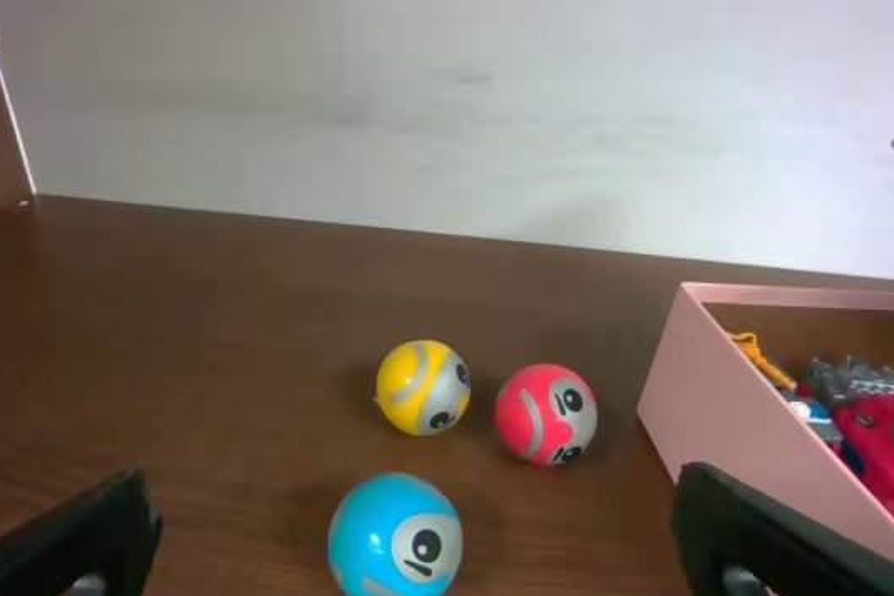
(1) If the yellow ball at pixel (424, 379) and the blue ball at pixel (394, 528) were towed in a line straight toward the camera, would the yellow ball at pixel (424, 379) be in front?
Solution: no
(2) If y counts upward from the bottom of the image, does max(y of the blue ball at pixel (394, 528), y of the yellow ball at pixel (424, 379)) equal the y of the blue ball at pixel (394, 528)?
Solution: no
